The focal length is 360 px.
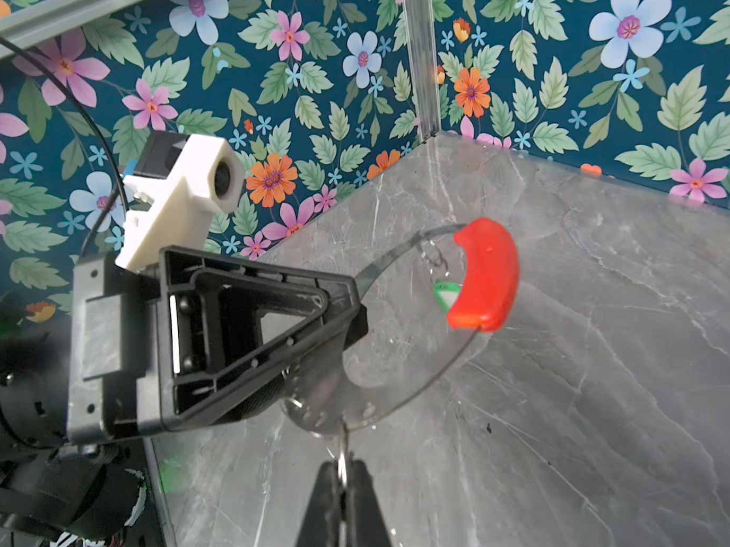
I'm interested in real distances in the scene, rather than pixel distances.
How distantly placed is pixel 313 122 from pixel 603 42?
1.474 ft

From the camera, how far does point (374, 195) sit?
2.234ft

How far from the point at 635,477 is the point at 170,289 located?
1.243 feet

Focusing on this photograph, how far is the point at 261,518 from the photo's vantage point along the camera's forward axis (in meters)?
0.348

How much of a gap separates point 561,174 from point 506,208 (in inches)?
4.25

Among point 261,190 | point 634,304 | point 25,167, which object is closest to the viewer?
point 634,304

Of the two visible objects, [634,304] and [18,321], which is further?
[634,304]

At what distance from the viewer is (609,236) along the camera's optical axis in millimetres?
486

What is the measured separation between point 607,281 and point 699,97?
241 millimetres

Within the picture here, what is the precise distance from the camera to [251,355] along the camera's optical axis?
135mm

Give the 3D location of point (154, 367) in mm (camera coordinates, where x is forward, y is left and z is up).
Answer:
(122, 75, -31)

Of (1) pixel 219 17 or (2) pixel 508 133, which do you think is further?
(2) pixel 508 133

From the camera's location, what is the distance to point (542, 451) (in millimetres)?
337

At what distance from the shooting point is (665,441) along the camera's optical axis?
0.323 metres

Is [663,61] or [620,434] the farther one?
[663,61]

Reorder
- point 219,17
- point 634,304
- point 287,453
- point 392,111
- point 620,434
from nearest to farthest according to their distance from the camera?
point 620,434 → point 287,453 → point 634,304 → point 219,17 → point 392,111

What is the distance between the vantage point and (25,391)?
5.24 inches

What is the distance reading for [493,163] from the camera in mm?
658

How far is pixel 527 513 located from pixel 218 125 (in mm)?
622

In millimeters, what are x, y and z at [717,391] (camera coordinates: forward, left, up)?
(341, -312, -100)

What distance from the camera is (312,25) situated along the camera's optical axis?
0.599 meters

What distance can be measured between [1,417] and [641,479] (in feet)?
1.389

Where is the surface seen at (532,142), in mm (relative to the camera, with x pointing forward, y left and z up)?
(663, -297, 219)
